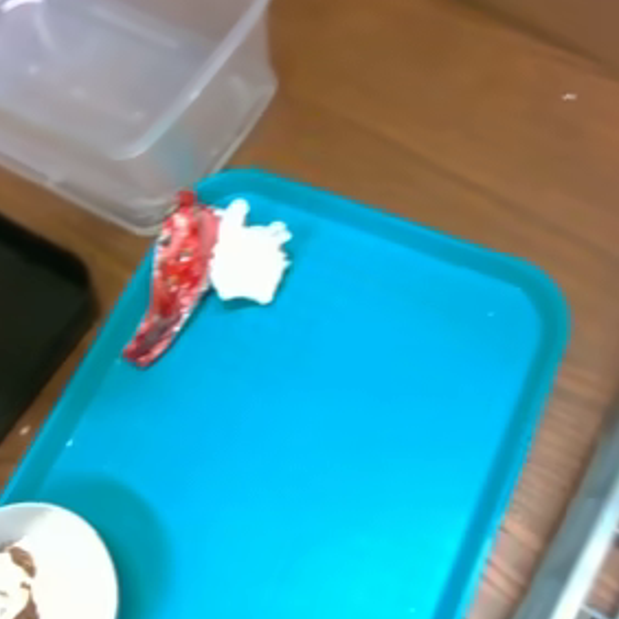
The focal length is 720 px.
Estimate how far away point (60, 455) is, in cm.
49.8
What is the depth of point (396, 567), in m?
0.45
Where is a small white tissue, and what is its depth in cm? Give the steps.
Location: (249, 264)
Edges: (216, 246), (289, 262)
Span in the image = √((289 - 216)² + (262 - 246)²) = 75 px
Actual span ≈ 5.4 cm
Distance = focal length · actual span / span in the image = 720 · 5.4 / 75 = 51.8 cm
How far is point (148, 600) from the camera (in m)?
0.46
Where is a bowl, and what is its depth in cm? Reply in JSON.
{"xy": [69, 549], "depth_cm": 45.5}
